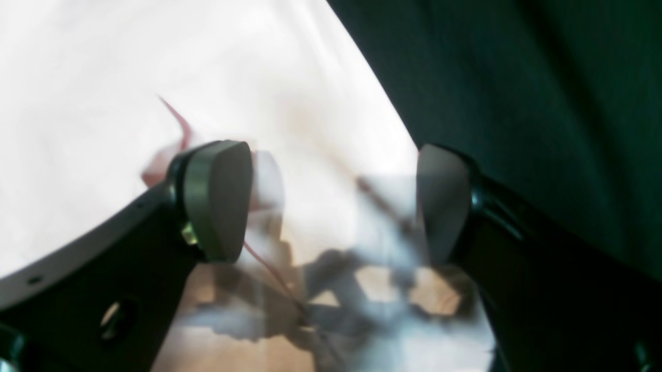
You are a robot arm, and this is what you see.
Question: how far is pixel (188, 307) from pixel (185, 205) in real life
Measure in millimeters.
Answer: 97 mm.

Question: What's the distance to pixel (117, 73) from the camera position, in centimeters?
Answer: 13.2 cm.

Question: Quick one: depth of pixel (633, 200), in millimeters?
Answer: 124 mm.

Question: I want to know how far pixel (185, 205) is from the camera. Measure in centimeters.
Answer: 7.0 cm.

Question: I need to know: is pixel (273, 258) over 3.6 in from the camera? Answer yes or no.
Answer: Yes.

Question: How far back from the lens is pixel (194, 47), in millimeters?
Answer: 129 mm.

